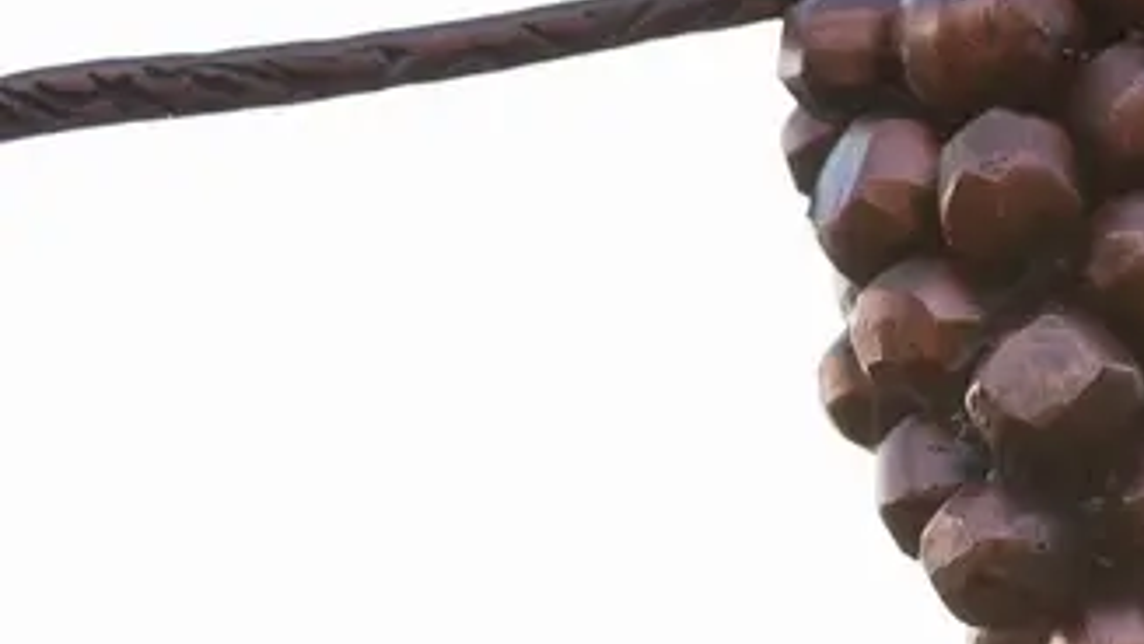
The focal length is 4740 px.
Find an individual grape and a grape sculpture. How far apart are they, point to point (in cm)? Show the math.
Individual grape: pixel (988, 33), depth ≈ 73.1 cm
Grape sculpture: pixel (1061, 288), depth ≈ 72.8 cm
Offset across the image ≈ 4.1 cm
Depth offset = 73.1 − 72.8 = 0.3 cm
Total distance = √(offset across the image² + depth offset²) = √(4.1² + 0.3²) = 4.1 cm
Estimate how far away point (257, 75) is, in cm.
75.5
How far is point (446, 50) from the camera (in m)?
0.765
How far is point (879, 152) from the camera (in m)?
0.734
